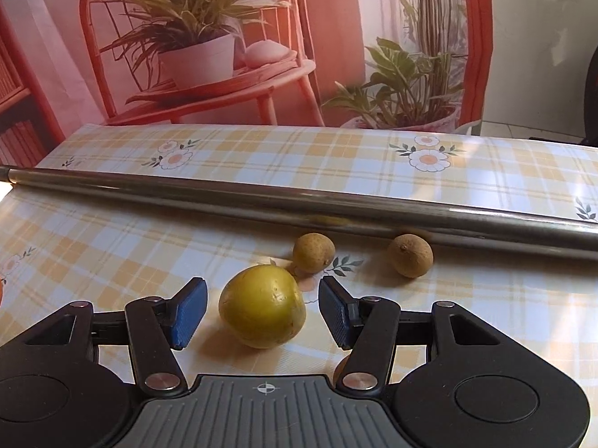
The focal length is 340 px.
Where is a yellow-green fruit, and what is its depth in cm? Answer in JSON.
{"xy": [261, 305], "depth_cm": 16.1}
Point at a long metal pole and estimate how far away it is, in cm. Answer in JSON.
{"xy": [443, 224], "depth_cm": 18.9}
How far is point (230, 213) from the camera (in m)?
0.258
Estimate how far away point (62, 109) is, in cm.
55.6
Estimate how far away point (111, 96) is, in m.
0.578
